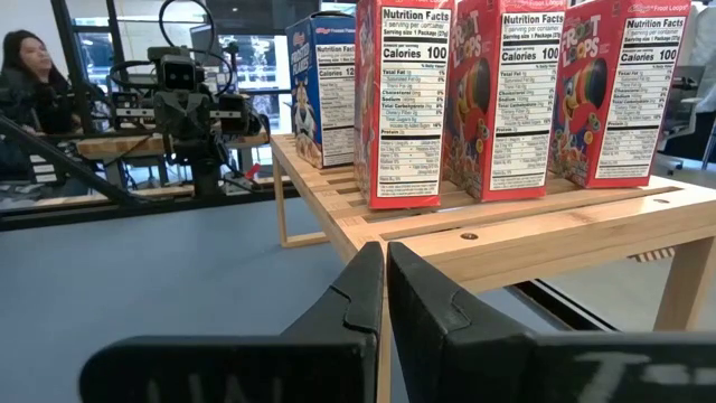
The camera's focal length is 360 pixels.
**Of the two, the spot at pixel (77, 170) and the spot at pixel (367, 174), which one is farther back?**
The spot at pixel (77, 170)

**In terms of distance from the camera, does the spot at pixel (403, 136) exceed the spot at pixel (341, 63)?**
No

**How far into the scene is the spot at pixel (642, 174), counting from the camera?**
About 24.7 cm

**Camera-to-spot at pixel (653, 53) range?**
About 22.3 cm

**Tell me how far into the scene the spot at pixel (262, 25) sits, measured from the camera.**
About 349.2 cm

